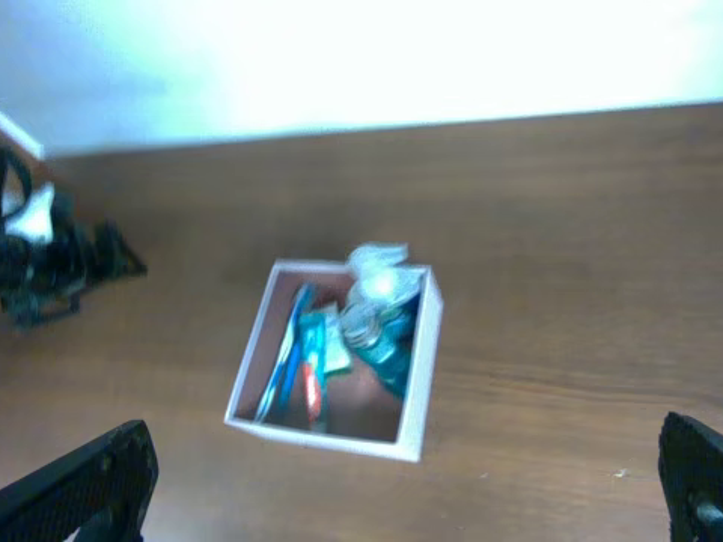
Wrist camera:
Prompt: Estimate the camera's range to pixel x=65, y=238. (in inches)
Response: About 20.4 inches

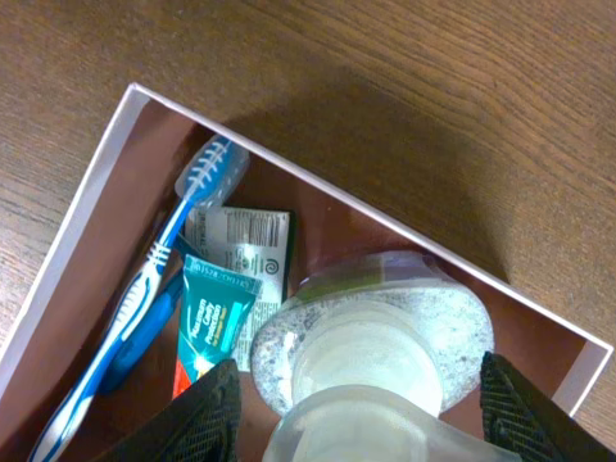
Prompt: Estimate the camera's range to pixel x=222, y=188. (in inches)
Response: About 7.5 inches

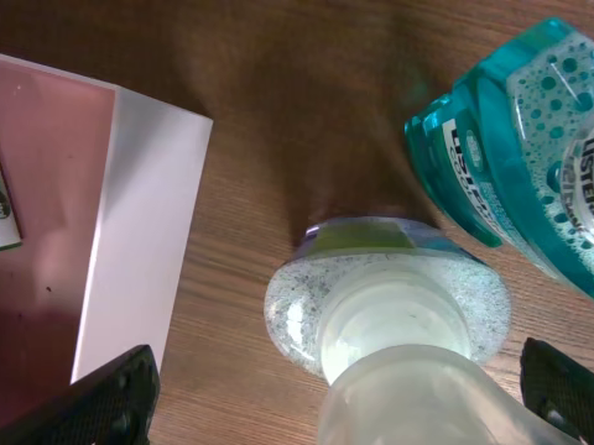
Prompt: Estimate the camera's range to pixel x=150, y=162. (in inches)
Response: About 6.6 inches

